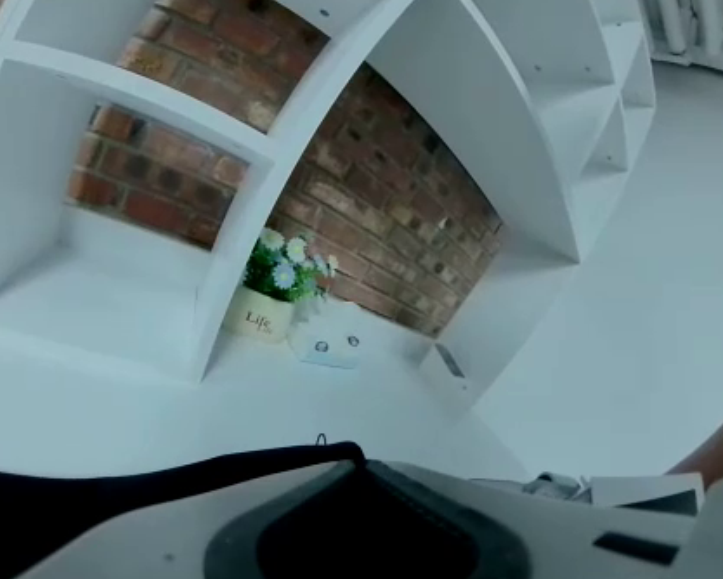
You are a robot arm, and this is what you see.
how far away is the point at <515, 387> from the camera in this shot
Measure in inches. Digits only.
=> 24.4
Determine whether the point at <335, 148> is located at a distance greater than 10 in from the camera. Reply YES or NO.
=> YES.
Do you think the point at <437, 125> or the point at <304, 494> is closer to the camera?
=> point at <304, 494>
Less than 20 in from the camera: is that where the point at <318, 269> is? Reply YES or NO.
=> YES.
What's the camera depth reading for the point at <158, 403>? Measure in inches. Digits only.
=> 8.0
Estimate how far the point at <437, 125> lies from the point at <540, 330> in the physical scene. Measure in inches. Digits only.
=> 22.3
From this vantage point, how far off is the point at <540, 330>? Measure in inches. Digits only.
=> 24.8
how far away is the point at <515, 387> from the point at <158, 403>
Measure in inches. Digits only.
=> 30.3
